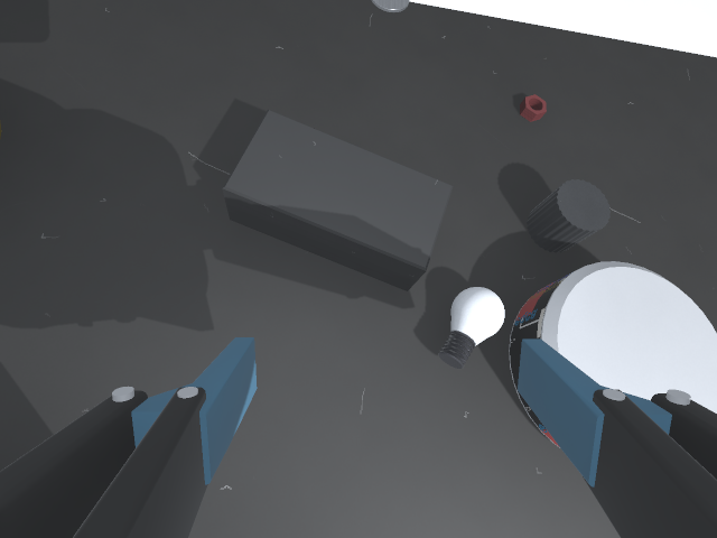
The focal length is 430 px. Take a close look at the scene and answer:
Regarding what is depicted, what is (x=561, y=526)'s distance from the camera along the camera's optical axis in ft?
0.584

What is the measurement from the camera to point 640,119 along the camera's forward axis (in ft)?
0.883

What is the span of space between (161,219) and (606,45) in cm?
30.1

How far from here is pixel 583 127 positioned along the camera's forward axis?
25.8 centimetres

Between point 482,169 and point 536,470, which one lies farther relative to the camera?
point 482,169

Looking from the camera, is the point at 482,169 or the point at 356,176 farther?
the point at 482,169

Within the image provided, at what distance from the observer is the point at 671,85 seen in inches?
11.22

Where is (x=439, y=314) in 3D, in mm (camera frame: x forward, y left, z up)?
(201, -38, -21)

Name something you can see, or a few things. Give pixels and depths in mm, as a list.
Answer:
- bulb (472,324): 181 mm
- nut (536,105): 254 mm
- can (622,333): 174 mm

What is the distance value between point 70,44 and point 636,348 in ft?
0.986

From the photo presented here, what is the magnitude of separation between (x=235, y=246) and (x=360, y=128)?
0.093 meters

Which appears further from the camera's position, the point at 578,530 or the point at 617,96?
the point at 617,96

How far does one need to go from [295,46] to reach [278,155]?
9.8 cm

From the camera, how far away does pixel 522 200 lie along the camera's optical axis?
9.14 inches

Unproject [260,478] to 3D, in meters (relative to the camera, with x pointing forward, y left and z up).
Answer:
(0.165, 0.038, -0.081)

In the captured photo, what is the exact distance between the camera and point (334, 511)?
6.53 inches

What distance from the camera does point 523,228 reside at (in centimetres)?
22.6

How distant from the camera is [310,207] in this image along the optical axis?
17.5 cm
